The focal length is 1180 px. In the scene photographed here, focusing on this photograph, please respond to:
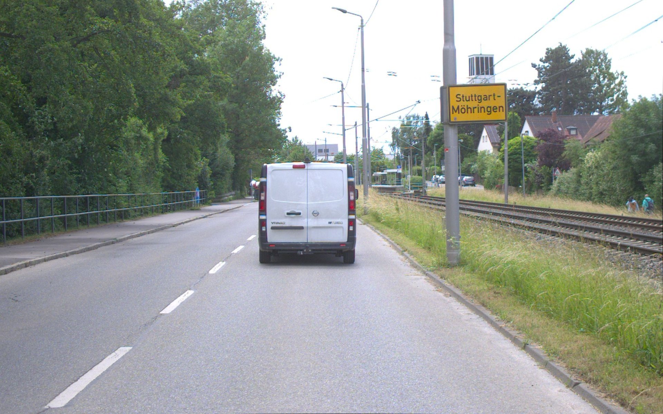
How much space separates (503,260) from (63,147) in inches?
1006

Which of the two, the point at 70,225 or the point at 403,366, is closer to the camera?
the point at 403,366

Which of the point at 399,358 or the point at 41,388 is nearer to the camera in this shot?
the point at 41,388

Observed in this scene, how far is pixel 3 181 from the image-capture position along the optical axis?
33872 mm

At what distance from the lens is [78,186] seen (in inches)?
1576

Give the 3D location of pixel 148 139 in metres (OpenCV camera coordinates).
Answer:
(-8.21, -2.85, 53.75)

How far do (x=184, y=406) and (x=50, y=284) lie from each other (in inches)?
442

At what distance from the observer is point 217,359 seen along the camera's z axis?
408 inches

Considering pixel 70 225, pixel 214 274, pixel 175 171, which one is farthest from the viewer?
pixel 175 171

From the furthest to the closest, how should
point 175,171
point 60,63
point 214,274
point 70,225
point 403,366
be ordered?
point 175,171
point 70,225
point 60,63
point 214,274
point 403,366

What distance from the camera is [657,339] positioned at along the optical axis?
29.5 ft

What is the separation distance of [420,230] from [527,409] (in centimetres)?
2352

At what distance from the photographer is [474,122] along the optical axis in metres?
19.9

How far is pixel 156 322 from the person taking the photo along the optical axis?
13.3 metres

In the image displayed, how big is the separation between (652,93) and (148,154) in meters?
33.9

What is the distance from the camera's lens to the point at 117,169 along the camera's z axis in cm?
4700

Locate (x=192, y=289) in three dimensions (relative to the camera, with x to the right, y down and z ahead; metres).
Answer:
(-2.00, 1.26, 17.28)

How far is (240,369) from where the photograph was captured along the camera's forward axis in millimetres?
9720

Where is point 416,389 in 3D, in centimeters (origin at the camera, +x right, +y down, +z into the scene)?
(65, 139, 886)

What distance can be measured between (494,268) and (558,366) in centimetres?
780

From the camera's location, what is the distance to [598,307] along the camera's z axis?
1128 centimetres

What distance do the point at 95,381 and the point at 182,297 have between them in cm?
685

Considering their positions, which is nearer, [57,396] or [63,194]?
[57,396]
